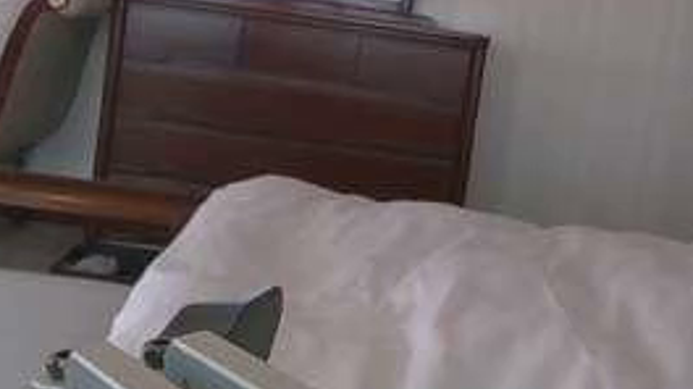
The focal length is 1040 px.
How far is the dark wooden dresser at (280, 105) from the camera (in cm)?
320.1
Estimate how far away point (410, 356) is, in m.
1.03
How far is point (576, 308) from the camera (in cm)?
125.6
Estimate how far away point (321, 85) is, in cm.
322.5
